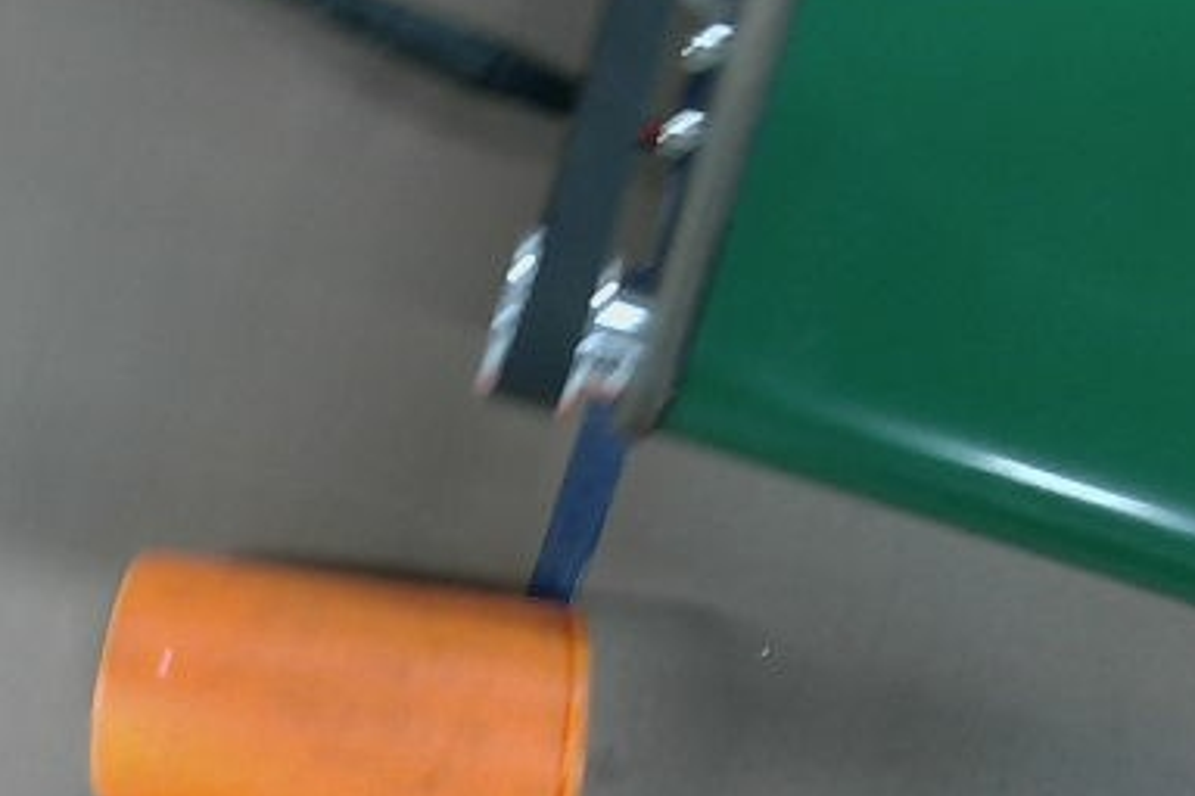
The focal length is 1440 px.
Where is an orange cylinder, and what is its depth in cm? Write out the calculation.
Position in the image: (406, 716)
Edge pixels: (100, 679), (582, 740)
Size in the image = √((582 - 100)² + (740 - 679)²) = 486 px
Physical size ≈ 8.4 cm
Depth = focal length · physical size / size in the image = 1440 · 8.4 / 486 = 24.9 cm
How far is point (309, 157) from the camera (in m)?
0.276
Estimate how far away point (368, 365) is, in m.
0.275
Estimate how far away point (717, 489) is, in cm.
27.4
